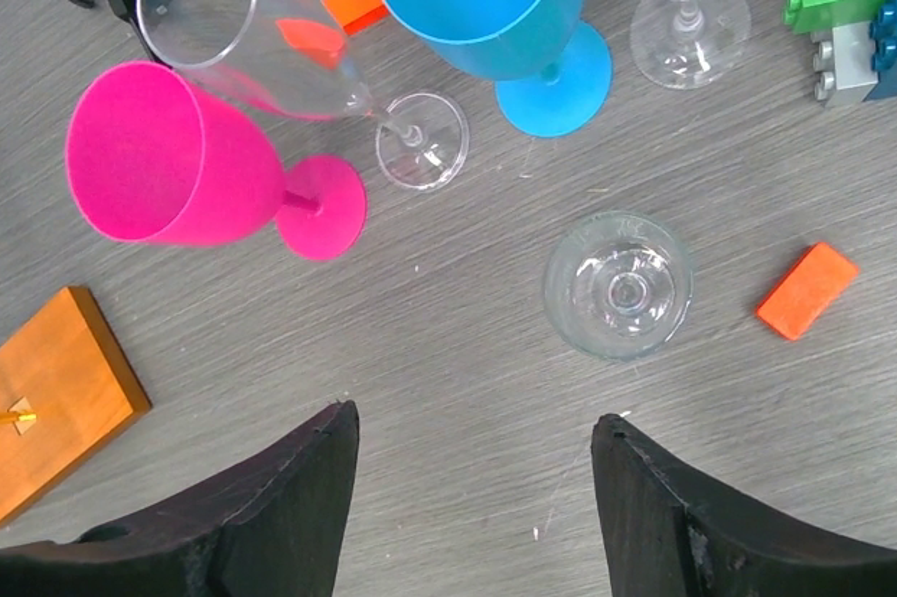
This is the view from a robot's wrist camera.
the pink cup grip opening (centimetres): 7
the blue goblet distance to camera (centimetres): 25
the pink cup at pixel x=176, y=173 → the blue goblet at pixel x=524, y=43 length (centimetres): 21
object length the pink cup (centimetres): 18
